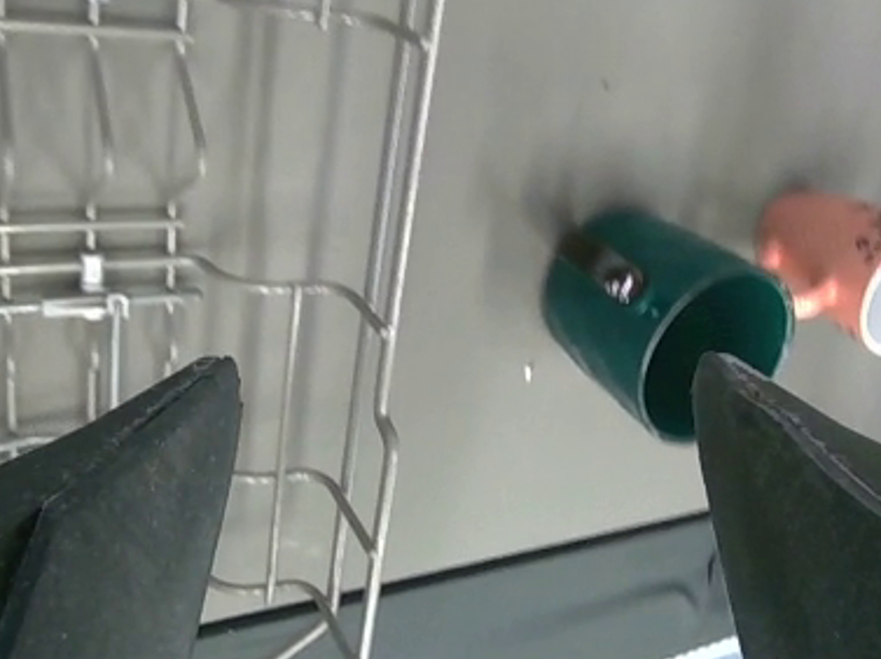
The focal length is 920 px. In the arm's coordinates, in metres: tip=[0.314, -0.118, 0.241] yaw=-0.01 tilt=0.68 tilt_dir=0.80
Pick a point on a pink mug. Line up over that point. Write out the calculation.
Pink mug: at (863, 265)
Where the gripper would land: (170, 108)
Offset right in the picture ≈ 0.297 m
Offset up in the picture ≈ -0.096 m
Picture right, in the arm's axes = (cos(yaw), sin(yaw)) = (cos(-0.01), sin(-0.01)) = (1.000, -0.010)
Picture up, in the arm's axes = (-sin(yaw), cos(yaw)) = (0.010, 1.000)
Move = offset right × picture right + offset up × picture up = 0.297 × (1.000, -0.010) + (-0.096) × (0.010, 1.000) = (0.296, -0.099) m
New position = tip + move = (0.314, -0.118) + (0.296, -0.099) = (0.610, -0.217) m
Distance to move = √(0.296² + (-0.099)²) = 0.312 m
Lined up before moving (within 0.02 m)? 0.312 ≥ 0.02, so no
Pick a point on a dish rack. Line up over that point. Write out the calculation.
Dish rack: at (68, 24)
Where the gripper would land: (170, 108)
Offset right in the picture ≈ -0.029 m
Offset up in the picture ≈ 0.033 m
Picture right, in the arm's axes = (cos(yaw), sin(yaw)) = (cos(-0.01), sin(-0.01)) = (1.000, -0.010)
Picture up, in the arm's axes = (-sin(yaw), cos(yaw)) = (0.010, 1.000)
Move = offset right × picture right + offset up × picture up = -0.029 × (1.000, -0.010) + 0.033 × (0.010, 1.000) = (-0.029, 0.033) m
New position = tip + move = (0.314, -0.118) + (-0.029, 0.033) = (0.285, -0.085) m
Distance to move = √((-0.029)² + 0.033²) = 0.044 m
Lined up before moving (within 0.02 m)? 0.044 ≥ 0.02, so no
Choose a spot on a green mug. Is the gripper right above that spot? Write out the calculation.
Green mug: at (646, 295)
Where the gripper would land: (170, 108)
Offset right in the picture ≈ 0.172 m
Offset up in the picture ≈ -0.087 m
Picture right, in the arm's axes = (cos(yaw), sin(yaw)) = (cos(-0.01), sin(-0.01)) = (1.000, -0.010)
Picture up, in the arm's axes = (-sin(yaw), cos(yaw)) = (0.010, 1.000)
Move = offset right × picture right + offset up × picture up = 0.172 × (1.000, -0.010) + (-0.087) × (0.010, 1.000) = (0.171, -0.089) m
New position = tip + move = (0.314, -0.118) + (0.171, -0.089) = (0.485, -0.207) m
Distance to move = √(0.171² + (-0.089)²) = 0.193 m
Lined up (within 0.02 m)? 0.193 ≥ 0.02, so no
